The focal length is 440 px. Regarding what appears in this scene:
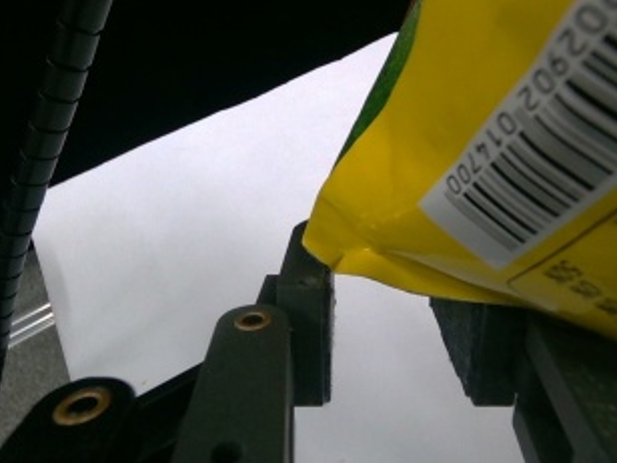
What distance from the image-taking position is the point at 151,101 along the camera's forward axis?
0.903 metres

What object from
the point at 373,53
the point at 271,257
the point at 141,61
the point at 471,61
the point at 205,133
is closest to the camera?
the point at 471,61

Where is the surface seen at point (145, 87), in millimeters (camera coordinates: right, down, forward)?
(-316, -283, 881)

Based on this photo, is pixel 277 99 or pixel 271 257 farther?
pixel 277 99

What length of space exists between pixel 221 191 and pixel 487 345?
0.918ft

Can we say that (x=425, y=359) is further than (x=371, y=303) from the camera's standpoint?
No

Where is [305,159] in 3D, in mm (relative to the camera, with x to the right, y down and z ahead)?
(-1, -56, 342)

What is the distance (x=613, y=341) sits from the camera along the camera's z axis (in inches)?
2.42

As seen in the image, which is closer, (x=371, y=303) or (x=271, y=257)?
(x=371, y=303)

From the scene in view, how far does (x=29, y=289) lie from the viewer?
129.8cm

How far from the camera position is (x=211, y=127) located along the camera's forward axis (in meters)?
0.396

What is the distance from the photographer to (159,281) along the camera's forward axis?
0.938 feet

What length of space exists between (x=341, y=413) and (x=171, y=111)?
0.849 metres

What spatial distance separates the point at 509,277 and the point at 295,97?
37.5cm

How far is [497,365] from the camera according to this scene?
7.7 cm

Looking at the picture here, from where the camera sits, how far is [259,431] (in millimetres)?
52

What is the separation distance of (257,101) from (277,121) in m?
0.044

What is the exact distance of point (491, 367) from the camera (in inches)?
3.04

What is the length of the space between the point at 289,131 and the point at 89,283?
188 millimetres

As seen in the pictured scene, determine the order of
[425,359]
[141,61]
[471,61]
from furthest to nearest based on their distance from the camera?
[141,61]
[425,359]
[471,61]

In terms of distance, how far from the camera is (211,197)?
1.085 feet

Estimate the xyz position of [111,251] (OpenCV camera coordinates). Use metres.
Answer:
(-0.135, 0.014, 0.313)

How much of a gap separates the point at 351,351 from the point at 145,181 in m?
0.227
